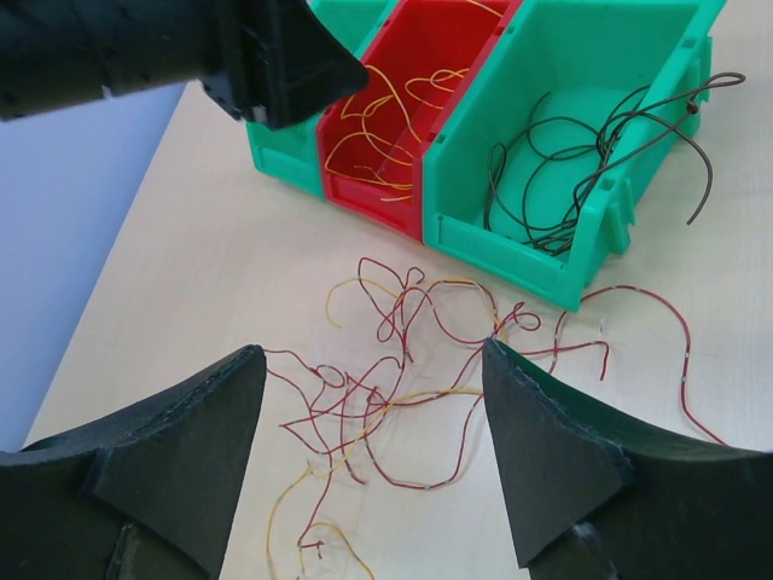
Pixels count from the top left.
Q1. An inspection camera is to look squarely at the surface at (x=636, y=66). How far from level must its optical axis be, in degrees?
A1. approx. 6 degrees

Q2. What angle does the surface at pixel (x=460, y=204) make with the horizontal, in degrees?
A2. approx. 89 degrees

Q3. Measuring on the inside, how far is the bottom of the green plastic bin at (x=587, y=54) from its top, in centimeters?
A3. approx. 8 cm

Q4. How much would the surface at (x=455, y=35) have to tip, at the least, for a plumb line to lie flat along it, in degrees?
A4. approx. 7 degrees

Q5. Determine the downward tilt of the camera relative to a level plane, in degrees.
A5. approx. 51 degrees

